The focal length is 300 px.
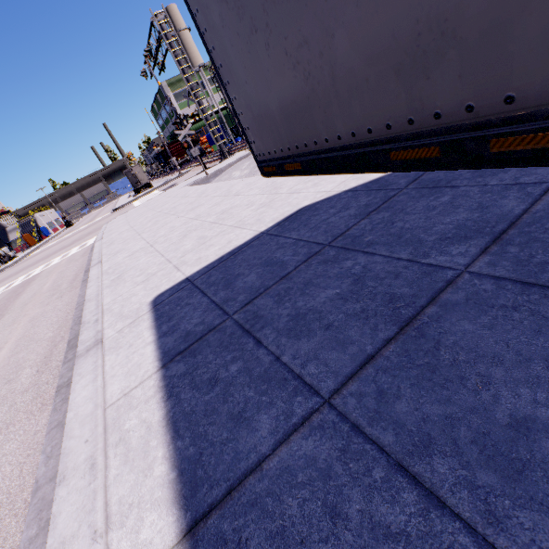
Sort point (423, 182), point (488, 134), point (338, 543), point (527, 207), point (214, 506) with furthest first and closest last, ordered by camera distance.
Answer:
point (423, 182) → point (527, 207) → point (214, 506) → point (338, 543) → point (488, 134)

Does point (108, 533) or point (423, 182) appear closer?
point (108, 533)

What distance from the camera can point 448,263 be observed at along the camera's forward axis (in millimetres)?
2096

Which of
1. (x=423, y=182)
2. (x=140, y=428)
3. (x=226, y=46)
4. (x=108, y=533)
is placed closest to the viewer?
(x=108, y=533)

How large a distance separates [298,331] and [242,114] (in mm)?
1844

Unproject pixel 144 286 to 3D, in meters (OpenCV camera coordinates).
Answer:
(-2.06, 0.19, 4.62)

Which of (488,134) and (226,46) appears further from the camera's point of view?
(226,46)

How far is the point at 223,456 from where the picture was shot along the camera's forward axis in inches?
61.0

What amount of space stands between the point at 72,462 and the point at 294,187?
203 inches

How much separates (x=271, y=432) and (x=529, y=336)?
1.35m

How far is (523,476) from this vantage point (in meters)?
1.03

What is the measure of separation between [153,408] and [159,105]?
269ft

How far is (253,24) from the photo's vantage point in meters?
1.73

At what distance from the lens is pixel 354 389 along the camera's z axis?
1572 millimetres

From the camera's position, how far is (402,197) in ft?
10.9

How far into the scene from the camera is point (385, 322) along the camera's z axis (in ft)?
6.17

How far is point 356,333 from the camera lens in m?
1.90

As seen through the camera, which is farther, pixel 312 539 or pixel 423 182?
pixel 423 182

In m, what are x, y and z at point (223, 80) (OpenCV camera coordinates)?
(-0.42, -1.59, 2.44)

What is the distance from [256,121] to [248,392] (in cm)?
202

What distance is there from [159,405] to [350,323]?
147cm

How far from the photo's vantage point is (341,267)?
264cm

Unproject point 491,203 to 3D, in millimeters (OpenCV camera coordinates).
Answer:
(1787, -584, 2505)
